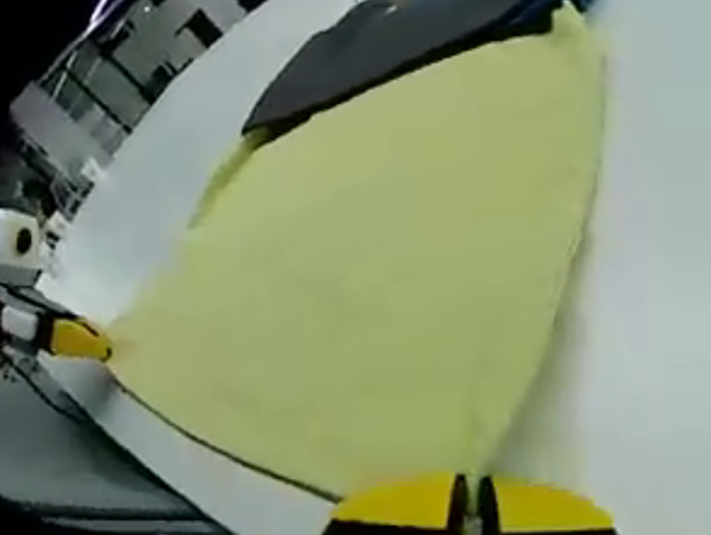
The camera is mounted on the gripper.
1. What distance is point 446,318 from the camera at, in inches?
6.3
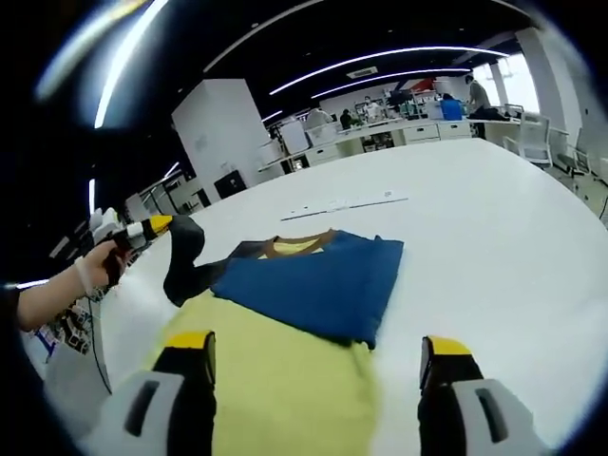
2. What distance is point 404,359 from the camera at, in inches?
5.0
